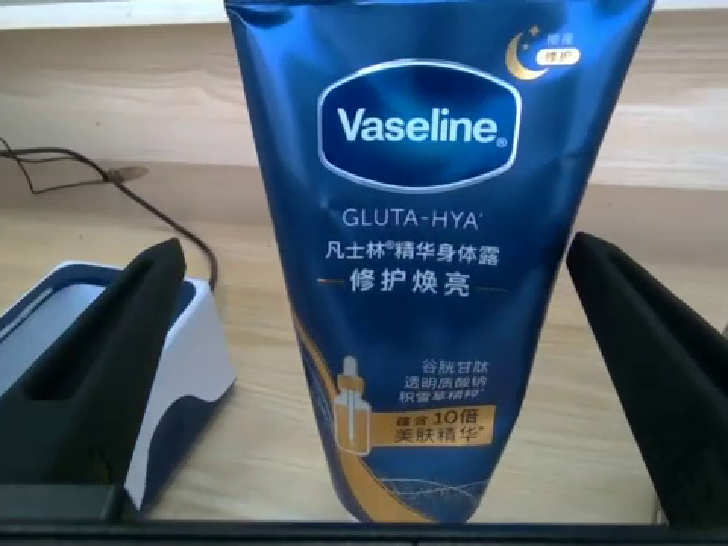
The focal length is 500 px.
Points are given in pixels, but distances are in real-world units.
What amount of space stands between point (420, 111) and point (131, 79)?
0.526 metres

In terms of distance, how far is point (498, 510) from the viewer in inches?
8.28

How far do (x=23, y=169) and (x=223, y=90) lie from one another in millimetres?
266

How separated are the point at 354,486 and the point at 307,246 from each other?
0.077 metres

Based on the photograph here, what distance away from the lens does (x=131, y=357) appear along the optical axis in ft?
0.283

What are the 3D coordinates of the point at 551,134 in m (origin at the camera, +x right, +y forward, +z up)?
(0.033, 0.090, 0.025)

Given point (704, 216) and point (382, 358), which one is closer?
point (382, 358)

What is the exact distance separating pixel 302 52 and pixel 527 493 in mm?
203

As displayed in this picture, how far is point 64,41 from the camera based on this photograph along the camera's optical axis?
1.650 feet

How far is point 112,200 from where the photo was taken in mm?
482

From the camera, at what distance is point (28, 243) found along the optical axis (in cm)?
41.8

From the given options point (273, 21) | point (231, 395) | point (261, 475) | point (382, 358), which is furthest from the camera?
point (231, 395)

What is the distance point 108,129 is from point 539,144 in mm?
586

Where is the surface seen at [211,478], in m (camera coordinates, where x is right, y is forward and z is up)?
(-0.071, 0.225, -0.096)

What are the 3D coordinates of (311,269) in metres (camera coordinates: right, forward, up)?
(-0.012, 0.108, 0.001)

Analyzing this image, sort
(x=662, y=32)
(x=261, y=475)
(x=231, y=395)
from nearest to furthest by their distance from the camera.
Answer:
(x=261, y=475), (x=231, y=395), (x=662, y=32)

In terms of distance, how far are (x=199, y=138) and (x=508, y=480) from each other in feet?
1.515

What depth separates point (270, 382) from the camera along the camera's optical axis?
273 millimetres

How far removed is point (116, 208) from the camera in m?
0.469

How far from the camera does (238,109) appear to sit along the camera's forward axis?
50.2cm

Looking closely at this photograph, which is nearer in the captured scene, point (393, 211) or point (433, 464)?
point (393, 211)

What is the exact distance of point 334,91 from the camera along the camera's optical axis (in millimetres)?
89
